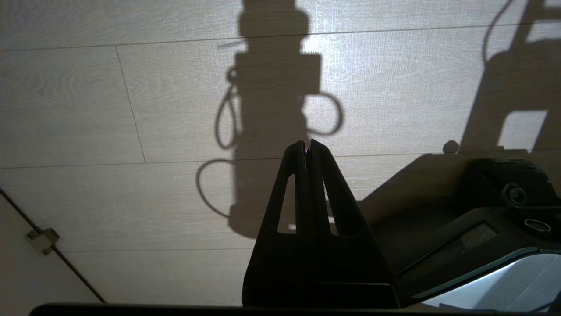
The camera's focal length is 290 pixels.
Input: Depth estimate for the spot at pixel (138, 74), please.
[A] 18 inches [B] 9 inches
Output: [A]
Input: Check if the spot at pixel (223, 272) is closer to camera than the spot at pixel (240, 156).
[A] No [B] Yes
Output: [A]
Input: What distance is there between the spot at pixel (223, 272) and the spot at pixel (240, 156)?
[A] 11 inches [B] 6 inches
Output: [A]
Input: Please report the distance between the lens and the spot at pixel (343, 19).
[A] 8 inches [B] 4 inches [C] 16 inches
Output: [C]
